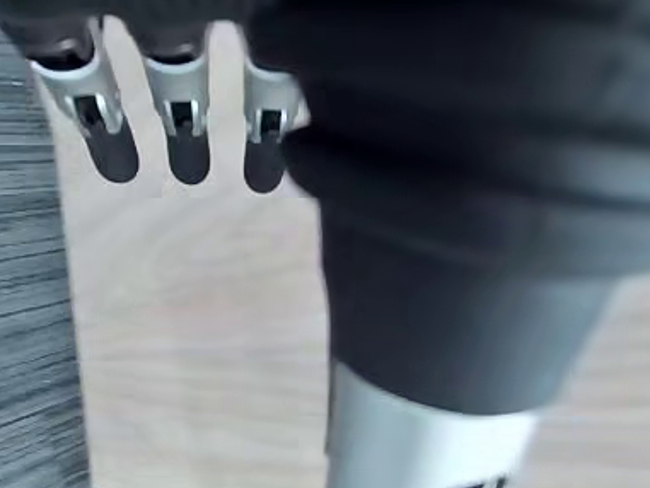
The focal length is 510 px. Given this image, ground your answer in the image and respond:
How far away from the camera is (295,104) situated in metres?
0.113

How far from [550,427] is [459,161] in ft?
0.745

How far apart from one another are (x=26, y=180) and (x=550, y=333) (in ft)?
2.138

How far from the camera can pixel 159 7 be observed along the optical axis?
0.190 ft

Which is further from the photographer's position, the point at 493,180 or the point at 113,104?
the point at 113,104

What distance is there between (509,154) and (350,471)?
4.0 cm

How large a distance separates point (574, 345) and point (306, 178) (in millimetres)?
33

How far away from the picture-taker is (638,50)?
4.3 centimetres

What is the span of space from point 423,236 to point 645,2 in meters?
0.023

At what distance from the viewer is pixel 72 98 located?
127mm

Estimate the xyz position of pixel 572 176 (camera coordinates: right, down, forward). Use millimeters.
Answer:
(20, -5, 47)

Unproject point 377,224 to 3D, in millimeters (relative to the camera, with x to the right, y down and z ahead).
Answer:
(5, -2, 53)

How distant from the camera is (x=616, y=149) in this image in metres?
0.047

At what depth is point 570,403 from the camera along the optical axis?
0.234m

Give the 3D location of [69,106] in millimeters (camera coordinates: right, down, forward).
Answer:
(-69, -37, 135)

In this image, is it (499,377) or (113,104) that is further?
(113,104)

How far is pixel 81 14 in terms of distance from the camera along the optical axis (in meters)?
0.062

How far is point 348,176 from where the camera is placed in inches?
2.13

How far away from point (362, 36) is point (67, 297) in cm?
62.3

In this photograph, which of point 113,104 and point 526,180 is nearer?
point 526,180

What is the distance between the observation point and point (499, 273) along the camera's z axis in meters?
0.050
